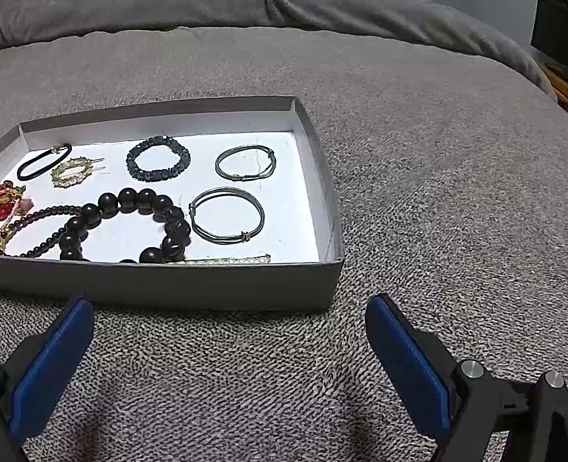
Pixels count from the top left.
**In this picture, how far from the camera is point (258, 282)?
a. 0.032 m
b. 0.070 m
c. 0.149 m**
c

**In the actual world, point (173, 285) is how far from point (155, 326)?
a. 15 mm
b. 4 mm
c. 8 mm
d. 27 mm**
d

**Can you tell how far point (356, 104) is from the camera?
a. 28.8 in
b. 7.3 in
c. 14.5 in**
c

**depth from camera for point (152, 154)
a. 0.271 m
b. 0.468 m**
a

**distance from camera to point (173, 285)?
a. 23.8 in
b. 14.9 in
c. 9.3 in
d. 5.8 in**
d

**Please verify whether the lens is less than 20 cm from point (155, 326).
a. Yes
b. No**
a

